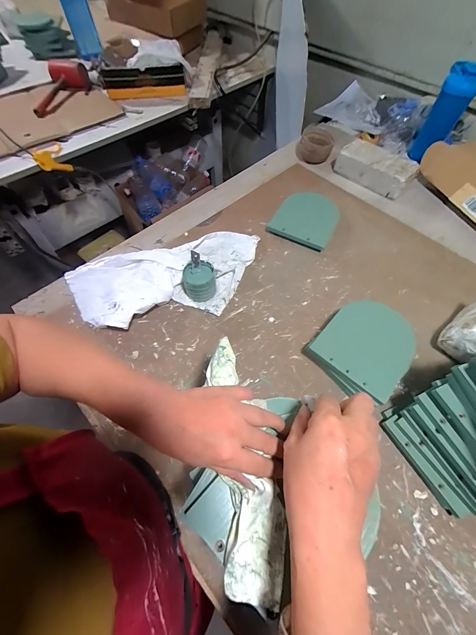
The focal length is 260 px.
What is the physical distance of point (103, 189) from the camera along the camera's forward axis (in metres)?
1.449

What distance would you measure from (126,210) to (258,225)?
1196 mm

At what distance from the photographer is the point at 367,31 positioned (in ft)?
3.073

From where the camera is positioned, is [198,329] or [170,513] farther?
[198,329]

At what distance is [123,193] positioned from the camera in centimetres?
146.6

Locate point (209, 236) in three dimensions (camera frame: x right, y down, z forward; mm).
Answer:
(-71, -196, 646)

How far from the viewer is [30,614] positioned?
15.0cm

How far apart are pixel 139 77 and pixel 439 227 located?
1241 mm

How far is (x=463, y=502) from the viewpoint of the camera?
1.247ft

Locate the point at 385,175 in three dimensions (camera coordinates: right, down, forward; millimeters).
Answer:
(400, -385, 721)

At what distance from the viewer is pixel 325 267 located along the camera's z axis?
0.631 metres

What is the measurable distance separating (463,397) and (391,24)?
50.03 inches

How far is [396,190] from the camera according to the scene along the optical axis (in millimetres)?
734

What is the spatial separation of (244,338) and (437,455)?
1.177 feet

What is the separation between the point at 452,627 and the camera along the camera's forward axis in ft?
1.121

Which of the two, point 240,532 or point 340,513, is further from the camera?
point 240,532

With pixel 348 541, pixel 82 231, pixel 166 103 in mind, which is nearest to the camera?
pixel 348 541

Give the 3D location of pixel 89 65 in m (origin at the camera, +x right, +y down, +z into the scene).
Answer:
(-0.748, -1.267, 1.335)

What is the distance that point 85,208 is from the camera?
145.9 centimetres

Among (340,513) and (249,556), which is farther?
(249,556)

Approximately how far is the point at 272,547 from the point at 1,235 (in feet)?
4.135

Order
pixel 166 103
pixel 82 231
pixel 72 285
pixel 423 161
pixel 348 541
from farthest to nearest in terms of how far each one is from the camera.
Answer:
pixel 82 231 > pixel 166 103 > pixel 423 161 > pixel 72 285 > pixel 348 541

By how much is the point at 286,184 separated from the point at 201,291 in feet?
1.494
